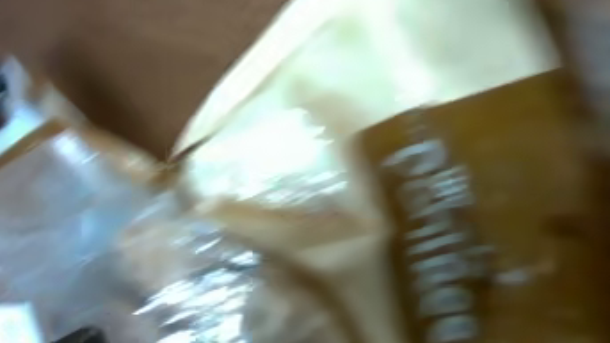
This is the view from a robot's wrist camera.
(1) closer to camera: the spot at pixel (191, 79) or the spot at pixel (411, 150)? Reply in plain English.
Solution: Of the spot at pixel (191, 79) and the spot at pixel (411, 150), nearest the camera position is the spot at pixel (411, 150).
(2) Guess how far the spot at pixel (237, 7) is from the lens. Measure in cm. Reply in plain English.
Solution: Relative to the camera, the spot at pixel (237, 7) sits at a depth of 18.1 cm.
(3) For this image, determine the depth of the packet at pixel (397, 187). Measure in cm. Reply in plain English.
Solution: The packet at pixel (397, 187) sits 15.8 cm from the camera.
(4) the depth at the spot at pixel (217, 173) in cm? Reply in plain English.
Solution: In this image, the depth of the spot at pixel (217, 173) is roughly 17.9 cm.
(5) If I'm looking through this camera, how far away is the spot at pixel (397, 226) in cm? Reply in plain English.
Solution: From where the picture was taken, the spot at pixel (397, 226) is about 16.0 cm away.
